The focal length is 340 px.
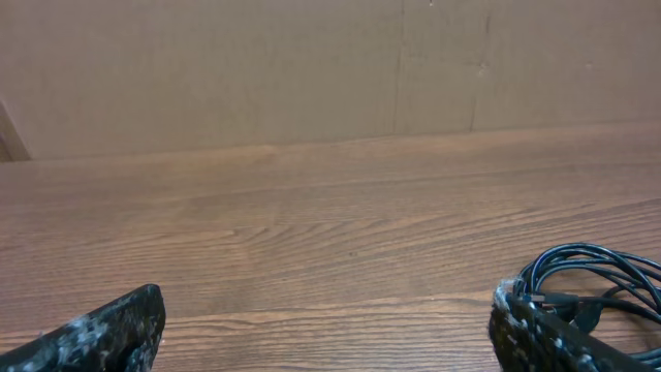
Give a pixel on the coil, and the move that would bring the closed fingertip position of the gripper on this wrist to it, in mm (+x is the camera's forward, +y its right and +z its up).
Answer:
[599,274], offset (219, 254, -49)

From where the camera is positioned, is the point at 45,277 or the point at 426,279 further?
the point at 45,277

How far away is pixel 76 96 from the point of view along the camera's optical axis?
0.559 m

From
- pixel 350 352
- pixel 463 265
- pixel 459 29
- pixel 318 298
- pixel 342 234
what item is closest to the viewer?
pixel 350 352

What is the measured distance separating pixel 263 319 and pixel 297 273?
60 millimetres

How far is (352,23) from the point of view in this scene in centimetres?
52.9

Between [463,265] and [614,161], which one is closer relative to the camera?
[463,265]

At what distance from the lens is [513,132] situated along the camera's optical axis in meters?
0.615

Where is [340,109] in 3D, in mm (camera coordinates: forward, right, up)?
(597, 15, 138)

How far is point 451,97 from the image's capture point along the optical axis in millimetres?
600

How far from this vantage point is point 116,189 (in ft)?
1.642

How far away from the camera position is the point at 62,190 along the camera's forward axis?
1.658ft

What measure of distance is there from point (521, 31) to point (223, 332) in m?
0.617

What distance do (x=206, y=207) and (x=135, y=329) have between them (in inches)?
15.12

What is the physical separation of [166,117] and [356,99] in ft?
1.096

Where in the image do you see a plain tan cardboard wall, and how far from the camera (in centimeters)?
[311,62], 55.5 centimeters

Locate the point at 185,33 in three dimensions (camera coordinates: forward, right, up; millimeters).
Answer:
(522, -229, 239)

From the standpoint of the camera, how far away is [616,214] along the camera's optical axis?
39.2 cm

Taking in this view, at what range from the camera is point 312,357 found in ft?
0.847
